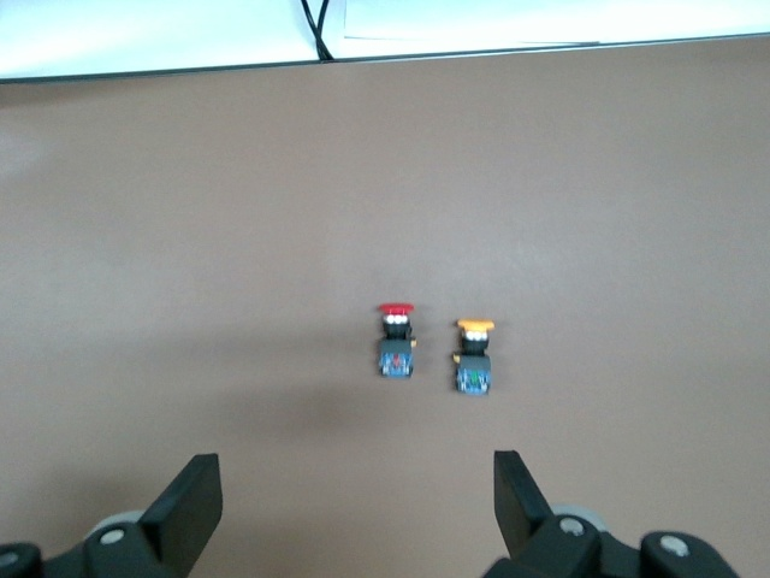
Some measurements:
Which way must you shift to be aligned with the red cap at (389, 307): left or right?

right

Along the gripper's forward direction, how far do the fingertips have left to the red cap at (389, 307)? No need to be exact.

33 cm

